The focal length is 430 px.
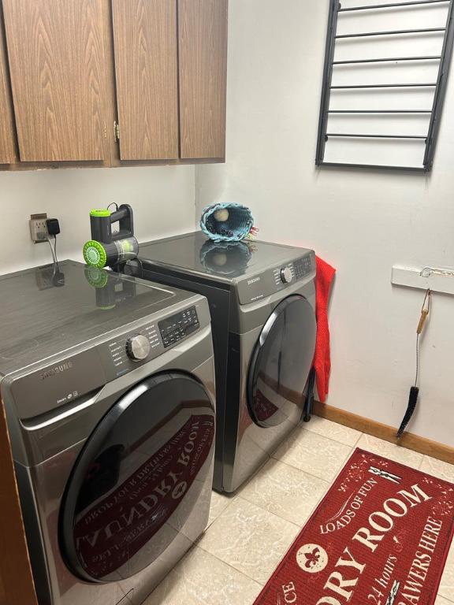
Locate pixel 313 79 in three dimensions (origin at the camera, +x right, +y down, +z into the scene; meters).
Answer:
(0.38, -0.98, 1.89)

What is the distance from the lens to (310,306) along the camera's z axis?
6.27ft

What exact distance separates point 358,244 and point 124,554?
60.3 inches

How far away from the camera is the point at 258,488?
1821 millimetres

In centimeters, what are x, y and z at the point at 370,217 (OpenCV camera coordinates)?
(64, -38, 192)

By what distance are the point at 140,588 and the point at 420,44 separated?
2.12m

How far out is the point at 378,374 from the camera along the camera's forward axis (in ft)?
6.86

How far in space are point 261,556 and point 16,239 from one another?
1430 millimetres

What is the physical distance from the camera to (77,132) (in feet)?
4.37

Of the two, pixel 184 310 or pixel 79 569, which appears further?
pixel 184 310

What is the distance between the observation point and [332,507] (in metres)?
1.73

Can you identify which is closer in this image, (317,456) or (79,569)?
(79,569)

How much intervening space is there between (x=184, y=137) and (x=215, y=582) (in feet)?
5.43

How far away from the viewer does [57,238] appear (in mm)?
1697

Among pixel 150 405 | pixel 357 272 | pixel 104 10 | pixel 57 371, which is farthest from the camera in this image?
pixel 357 272

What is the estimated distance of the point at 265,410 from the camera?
1.74m

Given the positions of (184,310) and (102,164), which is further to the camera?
(102,164)

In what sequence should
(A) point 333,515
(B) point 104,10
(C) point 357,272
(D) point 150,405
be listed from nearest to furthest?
(D) point 150,405 → (B) point 104,10 → (A) point 333,515 → (C) point 357,272

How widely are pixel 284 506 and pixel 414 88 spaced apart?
1.74 metres

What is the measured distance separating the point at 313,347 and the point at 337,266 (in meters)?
0.40

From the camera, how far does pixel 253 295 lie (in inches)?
60.3

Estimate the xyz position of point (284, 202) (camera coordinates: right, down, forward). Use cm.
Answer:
(28, -49, 212)

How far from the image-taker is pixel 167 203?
2201 millimetres
